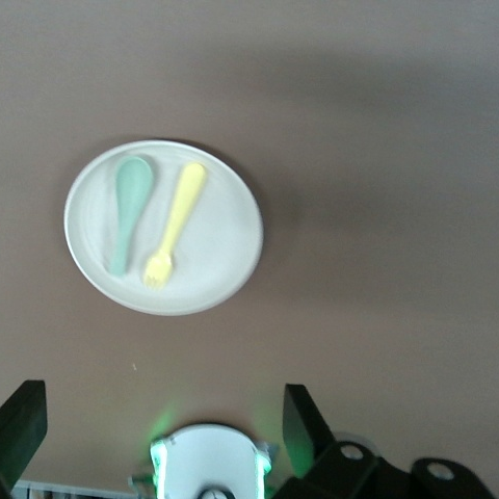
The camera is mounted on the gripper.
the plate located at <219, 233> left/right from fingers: 0.040 meters right
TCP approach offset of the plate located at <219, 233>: 0.269 meters
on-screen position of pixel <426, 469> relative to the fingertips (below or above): below
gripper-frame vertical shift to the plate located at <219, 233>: 0.061 meters up
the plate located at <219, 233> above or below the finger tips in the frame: above
